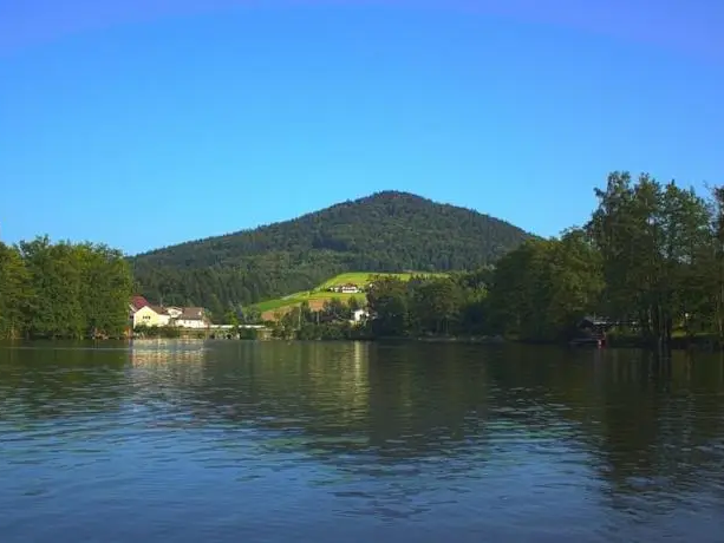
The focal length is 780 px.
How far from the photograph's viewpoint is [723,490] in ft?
46.4

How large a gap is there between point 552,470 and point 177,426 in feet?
37.0

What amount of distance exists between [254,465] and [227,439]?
3.68 m

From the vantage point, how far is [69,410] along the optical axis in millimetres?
25956

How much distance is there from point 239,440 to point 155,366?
3407 cm

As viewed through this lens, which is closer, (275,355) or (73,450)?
(73,450)

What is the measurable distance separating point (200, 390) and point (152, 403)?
5604 millimetres

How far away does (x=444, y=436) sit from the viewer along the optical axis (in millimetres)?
20717

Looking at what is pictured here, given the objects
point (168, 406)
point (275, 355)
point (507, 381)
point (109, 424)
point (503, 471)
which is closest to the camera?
point (503, 471)

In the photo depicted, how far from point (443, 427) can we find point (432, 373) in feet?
80.5

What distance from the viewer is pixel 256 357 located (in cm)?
7055

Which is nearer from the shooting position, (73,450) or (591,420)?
(73,450)

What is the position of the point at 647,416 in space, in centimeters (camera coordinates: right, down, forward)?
(923, 468, 2479)

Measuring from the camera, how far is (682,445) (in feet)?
62.1

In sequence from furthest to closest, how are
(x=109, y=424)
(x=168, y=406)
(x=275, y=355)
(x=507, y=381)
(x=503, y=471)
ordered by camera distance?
(x=275, y=355), (x=507, y=381), (x=168, y=406), (x=109, y=424), (x=503, y=471)

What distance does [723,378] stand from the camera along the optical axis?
132 ft

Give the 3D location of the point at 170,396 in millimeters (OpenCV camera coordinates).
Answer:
(-7653, 4992, 31391)

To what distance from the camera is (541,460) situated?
56.3 ft

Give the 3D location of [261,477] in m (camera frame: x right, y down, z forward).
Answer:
(-1.98, 4.07, 15.42)

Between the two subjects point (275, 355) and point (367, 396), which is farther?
point (275, 355)

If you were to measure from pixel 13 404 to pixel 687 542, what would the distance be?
23.4m

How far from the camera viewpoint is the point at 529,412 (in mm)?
25869

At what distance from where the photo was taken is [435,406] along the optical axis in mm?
27879
